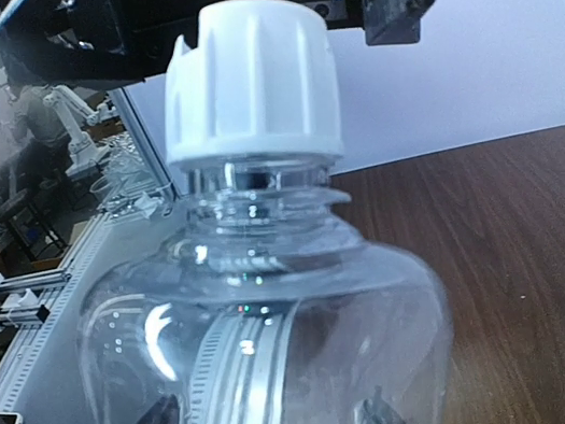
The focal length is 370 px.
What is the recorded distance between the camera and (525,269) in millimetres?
381

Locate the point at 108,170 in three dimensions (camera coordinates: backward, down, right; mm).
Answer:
(-996, -125, -516)

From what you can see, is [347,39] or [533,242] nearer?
[533,242]

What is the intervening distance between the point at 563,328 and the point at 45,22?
463mm

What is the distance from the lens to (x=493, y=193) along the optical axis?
0.51 meters

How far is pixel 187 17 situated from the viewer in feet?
0.40

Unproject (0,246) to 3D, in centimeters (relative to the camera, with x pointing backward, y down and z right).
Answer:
(-261.9, 30.9, -255.7)

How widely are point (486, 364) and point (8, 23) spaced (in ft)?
1.37

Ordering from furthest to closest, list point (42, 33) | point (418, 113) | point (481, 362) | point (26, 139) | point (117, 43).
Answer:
point (26, 139) > point (418, 113) > point (481, 362) > point (117, 43) > point (42, 33)

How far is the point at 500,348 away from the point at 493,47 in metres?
0.55

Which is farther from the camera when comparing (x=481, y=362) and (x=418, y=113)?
(x=418, y=113)

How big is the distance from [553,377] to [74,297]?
77.1cm

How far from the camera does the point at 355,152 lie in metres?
0.70

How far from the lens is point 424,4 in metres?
0.06

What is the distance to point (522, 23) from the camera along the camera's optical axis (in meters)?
0.54

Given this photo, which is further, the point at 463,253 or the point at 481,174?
the point at 481,174

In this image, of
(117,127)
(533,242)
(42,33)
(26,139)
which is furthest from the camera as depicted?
(26,139)

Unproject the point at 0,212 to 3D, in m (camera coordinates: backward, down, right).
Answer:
(-1.831, -0.005, -1.780)

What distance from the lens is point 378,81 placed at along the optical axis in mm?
629

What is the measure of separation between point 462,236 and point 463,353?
185mm

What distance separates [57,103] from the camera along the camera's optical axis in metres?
1.11

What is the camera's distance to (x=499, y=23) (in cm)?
54.4

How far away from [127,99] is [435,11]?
0.62 metres
